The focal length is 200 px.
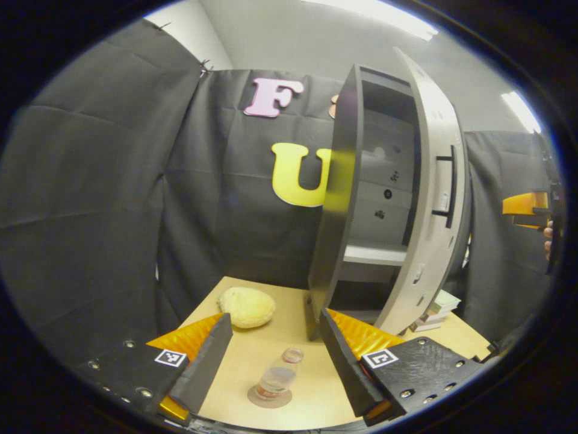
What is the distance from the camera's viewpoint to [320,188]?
34.53 inches

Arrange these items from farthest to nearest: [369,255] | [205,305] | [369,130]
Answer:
[369,130]
[205,305]
[369,255]

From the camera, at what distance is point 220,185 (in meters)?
0.855

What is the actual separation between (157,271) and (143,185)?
51.2 centimetres

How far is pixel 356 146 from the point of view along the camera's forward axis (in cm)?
42.1

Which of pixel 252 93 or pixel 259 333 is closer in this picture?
pixel 259 333

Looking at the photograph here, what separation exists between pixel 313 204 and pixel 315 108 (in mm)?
620

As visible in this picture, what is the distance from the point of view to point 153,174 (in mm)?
715

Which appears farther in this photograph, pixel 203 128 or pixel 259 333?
pixel 203 128

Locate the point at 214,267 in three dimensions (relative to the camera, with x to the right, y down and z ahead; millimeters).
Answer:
(-373, 286, 879)

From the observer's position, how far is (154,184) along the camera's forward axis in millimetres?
734

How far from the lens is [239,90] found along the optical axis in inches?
33.26

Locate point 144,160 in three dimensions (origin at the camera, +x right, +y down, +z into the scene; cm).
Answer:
(-64.4, -29.6, 64.9)

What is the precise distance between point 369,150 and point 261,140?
1.669 ft

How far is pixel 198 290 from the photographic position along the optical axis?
856mm

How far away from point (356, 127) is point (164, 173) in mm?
874

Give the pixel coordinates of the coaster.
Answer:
(270, 398)

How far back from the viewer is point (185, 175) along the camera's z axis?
2.683ft

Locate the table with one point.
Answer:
(307, 398)
